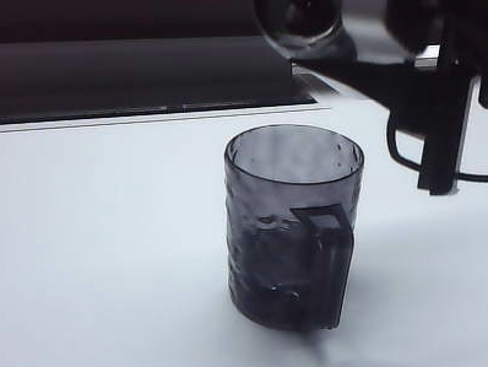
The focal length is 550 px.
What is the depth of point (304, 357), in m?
0.304
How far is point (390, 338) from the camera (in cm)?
32.0
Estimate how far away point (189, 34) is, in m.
0.661
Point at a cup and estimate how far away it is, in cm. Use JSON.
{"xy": [272, 286], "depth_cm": 30.6}
